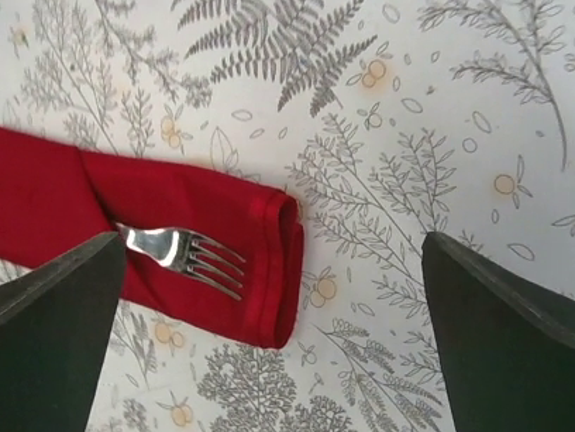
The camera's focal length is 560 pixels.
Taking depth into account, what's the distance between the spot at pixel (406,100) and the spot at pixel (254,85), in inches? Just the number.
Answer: 3.2
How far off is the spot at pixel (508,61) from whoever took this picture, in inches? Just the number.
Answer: 9.3
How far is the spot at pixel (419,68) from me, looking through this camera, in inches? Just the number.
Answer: 10.0
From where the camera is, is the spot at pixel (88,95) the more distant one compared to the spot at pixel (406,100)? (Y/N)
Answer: Y
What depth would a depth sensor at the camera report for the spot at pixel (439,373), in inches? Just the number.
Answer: 10.2
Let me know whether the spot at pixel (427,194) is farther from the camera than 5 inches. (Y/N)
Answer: Y
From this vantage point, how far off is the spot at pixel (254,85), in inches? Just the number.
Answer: 11.4
